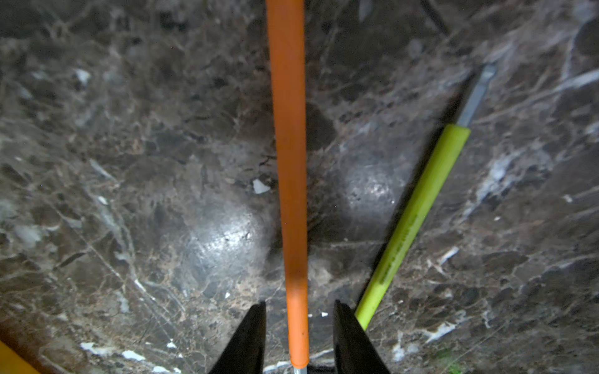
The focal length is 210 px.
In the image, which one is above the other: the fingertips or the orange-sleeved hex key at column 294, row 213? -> The orange-sleeved hex key at column 294, row 213.
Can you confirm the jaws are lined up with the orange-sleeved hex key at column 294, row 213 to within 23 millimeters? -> No.
